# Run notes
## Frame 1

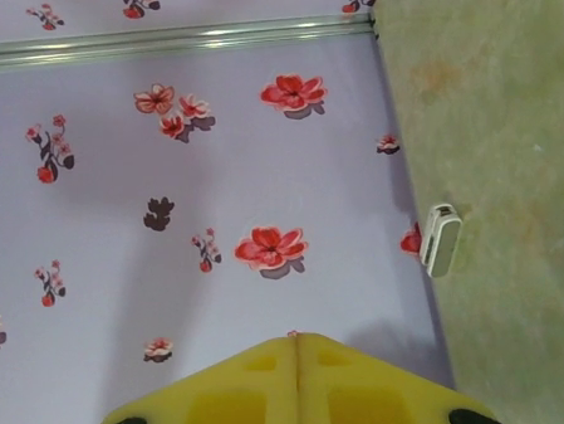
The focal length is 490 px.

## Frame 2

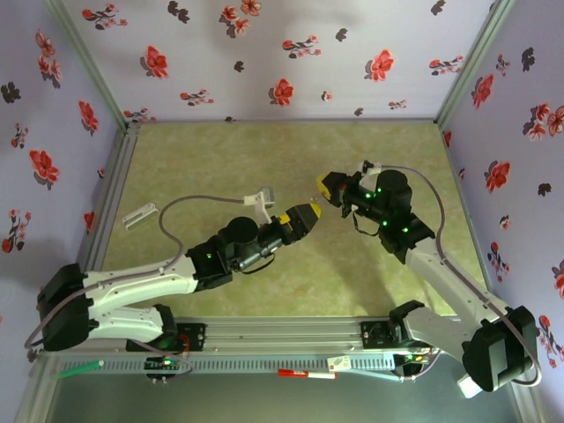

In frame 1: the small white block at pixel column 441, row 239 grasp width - 1.8 inches
